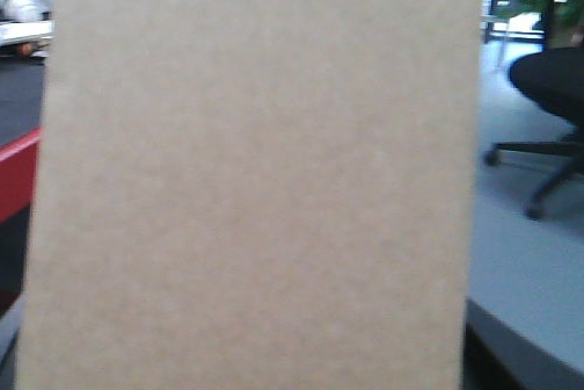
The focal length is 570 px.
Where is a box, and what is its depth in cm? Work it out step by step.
Position in the image: (248, 185)
Edge pixels: (38, 162), (471, 182)
Span in pixels = √((471 − 38)² + (182 − 162)²) = 433 px
Real span ≈ 5.3 cm
Distance from the camera = focal length × real span / span in pixels = 570 × 5.3 / 433 = 7.0 cm
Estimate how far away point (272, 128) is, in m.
0.071
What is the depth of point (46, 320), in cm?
7.1
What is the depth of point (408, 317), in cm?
7.1
